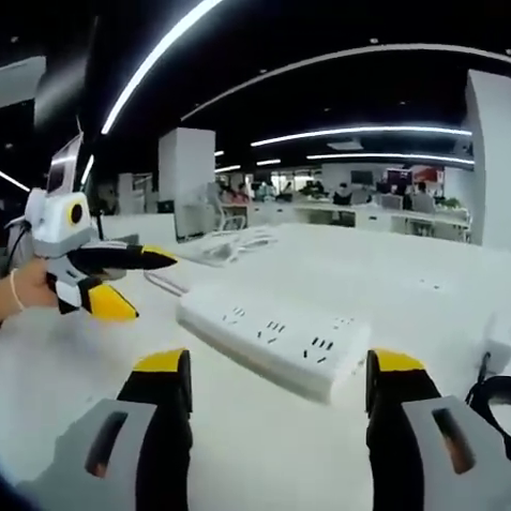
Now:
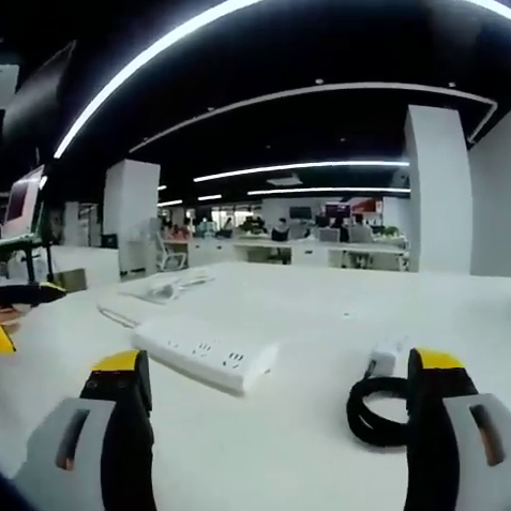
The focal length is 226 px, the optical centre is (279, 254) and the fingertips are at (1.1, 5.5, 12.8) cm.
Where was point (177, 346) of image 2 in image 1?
[235, 323]
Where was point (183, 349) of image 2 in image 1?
[245, 329]
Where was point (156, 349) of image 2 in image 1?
[208, 326]
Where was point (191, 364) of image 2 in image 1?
[255, 352]
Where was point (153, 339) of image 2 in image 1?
[205, 312]
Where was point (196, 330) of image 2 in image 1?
[260, 302]
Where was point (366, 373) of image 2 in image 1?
[481, 369]
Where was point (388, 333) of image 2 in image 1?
[492, 317]
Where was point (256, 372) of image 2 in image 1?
[349, 367]
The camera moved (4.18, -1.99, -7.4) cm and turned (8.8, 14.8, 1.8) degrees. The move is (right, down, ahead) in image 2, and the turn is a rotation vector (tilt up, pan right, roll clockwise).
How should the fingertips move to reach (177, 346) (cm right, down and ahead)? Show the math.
Same point in image 1: (235, 323)
Lens distortion: too large to triangulate
Depth: about 24.1 cm
Right of the camera: about -12.6 cm
Down from the camera: about 11.3 cm
Offset = (right, down, depth) - fingertips = (-12.6, 11.3, 24.1) - (1.1, 5.5, 12.8) = (-13.7, 5.8, 11.3) cm
Between the fingers? no
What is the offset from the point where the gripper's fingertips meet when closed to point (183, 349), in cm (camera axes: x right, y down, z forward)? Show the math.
Same point in image 1: (245, 329)
Lens distortion: too large to triangulate
Depth: about 23.7 cm
Right of the camera: about -11.5 cm
Down from the camera: about 11.5 cm
Offset = (right, down, depth) - fingertips = (-11.5, 11.5, 23.7) - (1.1, 5.5, 12.8) = (-12.6, 6.0, 10.9) cm
Between the fingers? no
